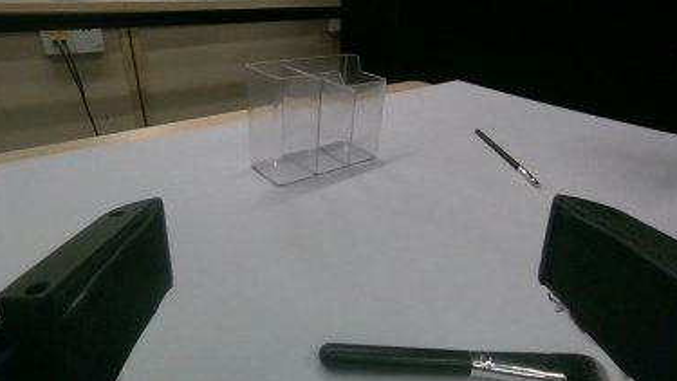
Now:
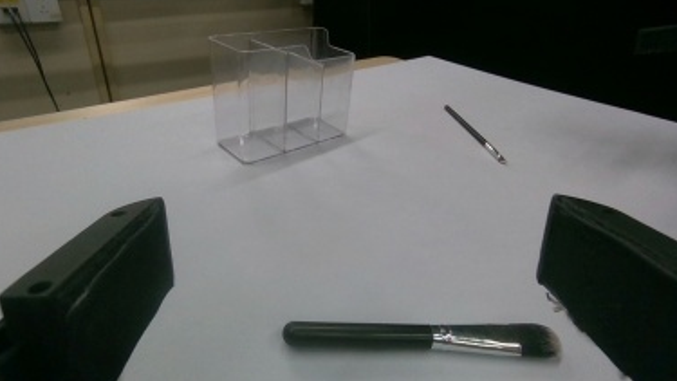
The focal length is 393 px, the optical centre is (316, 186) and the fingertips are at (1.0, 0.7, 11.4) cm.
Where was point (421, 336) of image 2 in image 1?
[459, 362]
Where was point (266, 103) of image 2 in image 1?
[299, 127]
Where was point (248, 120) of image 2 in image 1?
[281, 143]
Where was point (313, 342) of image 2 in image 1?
[350, 365]
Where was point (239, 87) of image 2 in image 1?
[273, 112]
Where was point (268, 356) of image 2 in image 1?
[303, 378]
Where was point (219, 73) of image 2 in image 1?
[254, 98]
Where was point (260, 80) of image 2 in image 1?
[294, 105]
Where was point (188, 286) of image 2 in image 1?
[219, 304]
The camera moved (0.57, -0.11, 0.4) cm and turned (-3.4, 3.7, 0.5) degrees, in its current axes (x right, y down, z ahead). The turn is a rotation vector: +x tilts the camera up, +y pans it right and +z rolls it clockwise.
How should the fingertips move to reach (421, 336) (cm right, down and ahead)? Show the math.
In image 1: (459, 362)
Lens distortion: small
Without the rotation = (459, 362) rotated by (3.4, -3.7, -0.5) degrees = (429, 330)
Parallax in x = 429 − 421 = 8 px, too small to triangulate
Depth by eye ≈ 19.9 cm
Right of the camera = (x − centre x) × depth ÷ focal length = (421 − 316) × 19.9 ÷ 393 = 5.3 cm
Down from the camera = (y − centre y) × depth ÷ focal length = (336 − 186) × 19.9 ÷ 393 = 7.6 cm
Offset = (right, down, depth) − fingertips = (5.3, 7.6, 19.9) − (1.0, 0.7, 11.4) = (4.3, 6.9, 8.5) cm
If I closed now, would that point be between the fingertips? no
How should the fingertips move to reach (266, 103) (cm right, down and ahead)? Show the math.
In image 1: (299, 127)
Lens distortion: small
Without the rotation = (299, 127) rotated by (3.4, -3.7, -0.5) degrees = (273, 103)
Parallax in x = 273 − 266 = 7 px, too small to triangulate
Depth by eye ≈ 33.2 cm
Right of the camera = (x − centre x) × depth ÷ focal length = (266 − 316) × 33.2 ÷ 393 = -4.2 cm
Down from the camera = (y − centre y) × depth ÷ focal length = (103 − 186) × 33.2 ÷ 393 = -7.0 cm
Offset = (right, down, depth) − fingertips = (-4.2, -7.0, 33.2) − (1.0, 0.7, 11.4) = (-5.2, -7.7, 21.8) cm
If I closed now, would that point be between the fingertips? no
